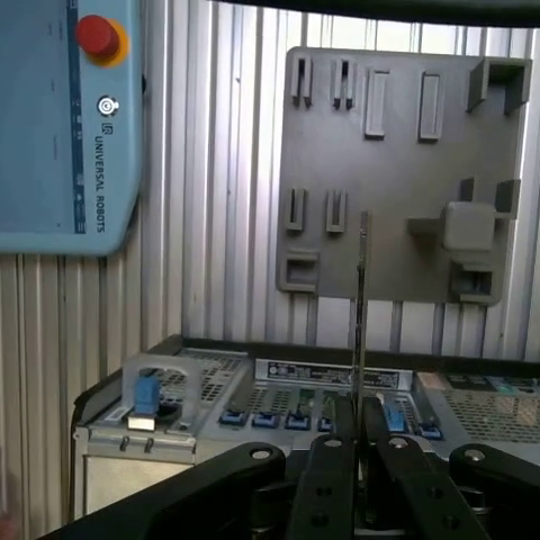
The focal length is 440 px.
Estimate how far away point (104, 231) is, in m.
0.37
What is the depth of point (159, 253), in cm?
40.8
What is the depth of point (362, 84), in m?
0.38
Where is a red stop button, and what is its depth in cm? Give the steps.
Pixel: (96, 36)
Endpoints: (84, 50), (110, 24)
Size in pixels = √((110 − 84)² + (50 − 24)²) = 37 px
Real size ≈ 2.8 cm
Distance from the camera = focal length × real size / size in pixels = 440 × 2.8 / 37 = 33.3 cm
